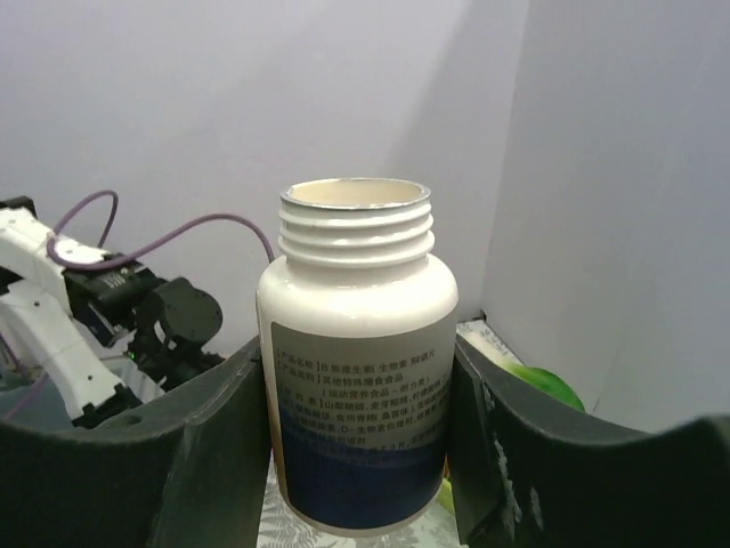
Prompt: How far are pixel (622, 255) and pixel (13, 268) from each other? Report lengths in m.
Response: 0.845

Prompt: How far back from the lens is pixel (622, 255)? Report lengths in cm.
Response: 71.2

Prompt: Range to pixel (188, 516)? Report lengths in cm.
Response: 6.9

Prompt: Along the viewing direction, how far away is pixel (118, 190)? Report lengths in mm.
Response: 771

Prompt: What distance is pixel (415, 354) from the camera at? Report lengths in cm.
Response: 9.7

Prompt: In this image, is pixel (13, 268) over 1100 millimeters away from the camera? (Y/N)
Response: N

